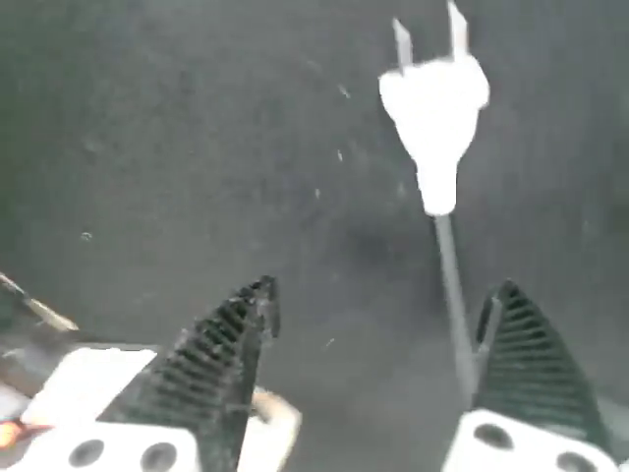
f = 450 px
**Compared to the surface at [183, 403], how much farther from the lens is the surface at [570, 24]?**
about 1.1 in

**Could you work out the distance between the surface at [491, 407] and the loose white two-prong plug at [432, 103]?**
about 3.2 in

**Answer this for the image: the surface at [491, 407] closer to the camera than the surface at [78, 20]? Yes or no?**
yes

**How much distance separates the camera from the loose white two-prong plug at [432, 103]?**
about 5.0 in

